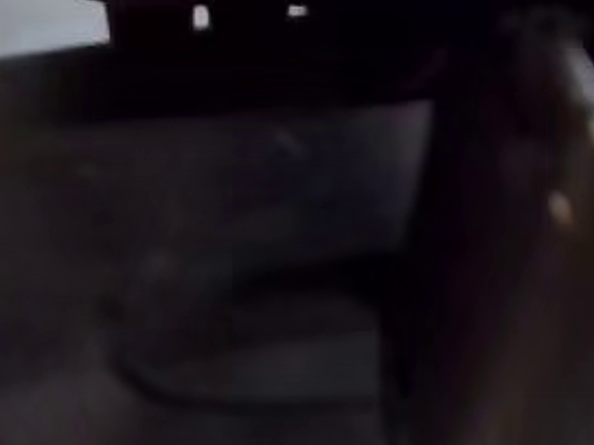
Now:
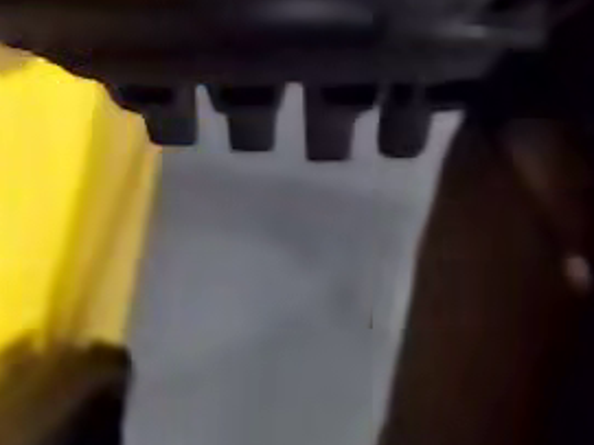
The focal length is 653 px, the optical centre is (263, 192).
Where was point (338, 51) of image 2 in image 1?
on the gripper
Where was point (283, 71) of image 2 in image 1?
on the gripper
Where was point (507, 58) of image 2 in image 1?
on the gripper
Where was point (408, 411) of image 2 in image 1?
on the gripper
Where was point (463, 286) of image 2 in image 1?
on the gripper
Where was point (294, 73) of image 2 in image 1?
on the gripper
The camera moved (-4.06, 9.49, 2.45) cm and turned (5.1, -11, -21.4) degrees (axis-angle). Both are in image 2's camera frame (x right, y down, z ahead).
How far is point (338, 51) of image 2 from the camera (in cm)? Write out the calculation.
In image 1: it moves with the camera, so can't triangulate
Estimated depth ≈ 7.1 cm
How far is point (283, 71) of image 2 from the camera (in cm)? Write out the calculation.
In image 1: it moves with the camera, so can't triangulate
Estimated depth ≈ 7.7 cm
